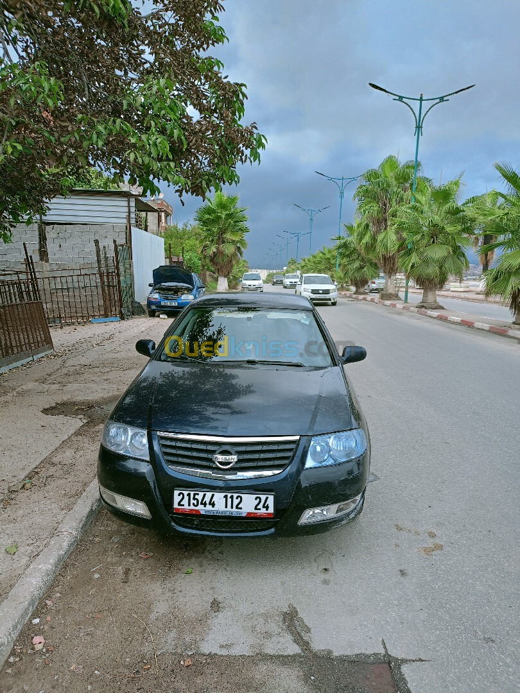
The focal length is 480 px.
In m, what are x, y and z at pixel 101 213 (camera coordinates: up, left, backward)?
(4.83, 5.76, -17.42)

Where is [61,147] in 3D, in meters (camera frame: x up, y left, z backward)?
(2.28, 2.27, -5.50)

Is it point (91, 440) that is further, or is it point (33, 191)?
point (33, 191)

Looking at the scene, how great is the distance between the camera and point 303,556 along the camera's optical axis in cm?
286

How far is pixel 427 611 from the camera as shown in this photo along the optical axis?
7.89 ft

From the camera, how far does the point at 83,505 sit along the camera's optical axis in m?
3.23

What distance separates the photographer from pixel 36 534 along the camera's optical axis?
9.67ft

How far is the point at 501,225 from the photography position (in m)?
13.2

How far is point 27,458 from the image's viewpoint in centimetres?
408

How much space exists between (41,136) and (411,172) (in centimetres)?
2593

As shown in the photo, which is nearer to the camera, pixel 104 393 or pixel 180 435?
pixel 180 435

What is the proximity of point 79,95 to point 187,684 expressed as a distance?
6479mm

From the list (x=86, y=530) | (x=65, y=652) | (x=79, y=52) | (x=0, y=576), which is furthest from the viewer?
(x=79, y=52)

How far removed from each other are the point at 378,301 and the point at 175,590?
27152mm

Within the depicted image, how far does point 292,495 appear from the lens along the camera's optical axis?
252 cm

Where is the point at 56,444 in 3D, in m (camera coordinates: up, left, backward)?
(-0.91, 1.88, -4.43)

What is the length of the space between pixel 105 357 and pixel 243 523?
6.74 m

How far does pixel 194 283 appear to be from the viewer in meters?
16.7

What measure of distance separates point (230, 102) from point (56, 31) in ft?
7.16

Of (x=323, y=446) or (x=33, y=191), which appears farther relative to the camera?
(x=33, y=191)

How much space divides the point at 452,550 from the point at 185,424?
5.90ft

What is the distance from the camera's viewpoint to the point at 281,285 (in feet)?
226

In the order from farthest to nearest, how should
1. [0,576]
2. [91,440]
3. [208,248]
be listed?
[208,248] > [91,440] > [0,576]
